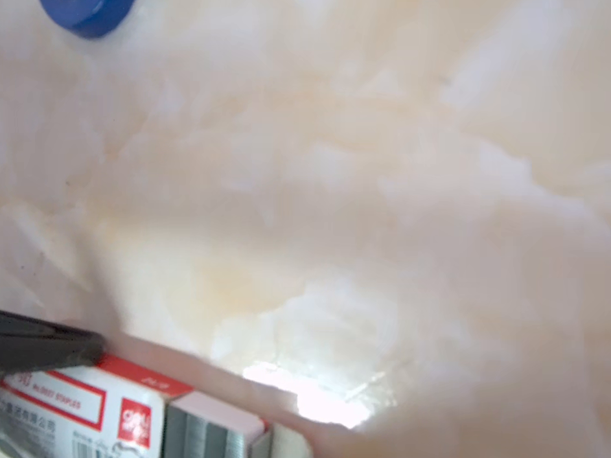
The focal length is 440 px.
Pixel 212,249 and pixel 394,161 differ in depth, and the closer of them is pixel 394,161.
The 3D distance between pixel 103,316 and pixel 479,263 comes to 10.5 centimeters.
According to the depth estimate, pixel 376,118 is 8.8 centimeters from the camera.
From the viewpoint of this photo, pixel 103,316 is 12.8 centimeters away.
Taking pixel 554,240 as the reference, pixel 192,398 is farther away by 3.2 centimeters.
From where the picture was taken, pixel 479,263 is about 8.0 centimeters away.
